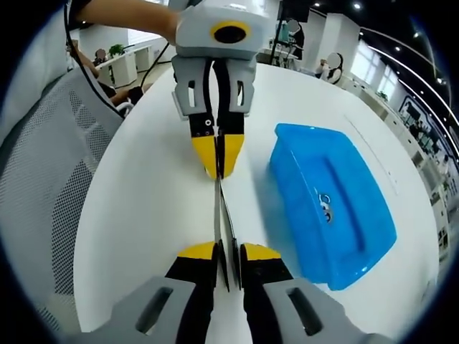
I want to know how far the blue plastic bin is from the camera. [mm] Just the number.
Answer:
144
